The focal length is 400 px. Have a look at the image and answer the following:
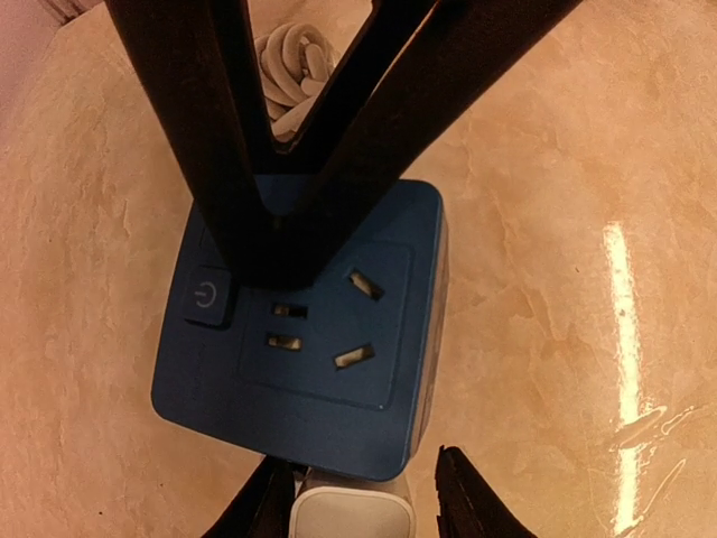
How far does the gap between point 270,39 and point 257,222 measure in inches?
5.59

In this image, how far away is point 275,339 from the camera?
2.97 inches

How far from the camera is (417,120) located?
0.053 m

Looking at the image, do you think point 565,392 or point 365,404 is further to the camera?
point 565,392

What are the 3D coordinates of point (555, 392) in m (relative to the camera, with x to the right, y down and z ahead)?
(0.078, 0.049, 0.140)

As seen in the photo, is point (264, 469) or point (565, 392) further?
point (565, 392)

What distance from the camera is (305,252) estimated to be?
0.234 feet

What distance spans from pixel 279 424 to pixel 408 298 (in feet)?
0.113

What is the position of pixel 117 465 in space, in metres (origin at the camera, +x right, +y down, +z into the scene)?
(-0.135, 0.109, 0.172)

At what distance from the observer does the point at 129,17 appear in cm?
3.8

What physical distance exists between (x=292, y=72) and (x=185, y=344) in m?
0.139

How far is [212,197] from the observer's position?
0.062 m

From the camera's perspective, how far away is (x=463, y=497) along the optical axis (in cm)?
6.9

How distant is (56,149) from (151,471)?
0.271m

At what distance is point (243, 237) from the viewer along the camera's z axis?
0.069 metres

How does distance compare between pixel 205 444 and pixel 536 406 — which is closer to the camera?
pixel 536 406

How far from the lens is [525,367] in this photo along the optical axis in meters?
0.145
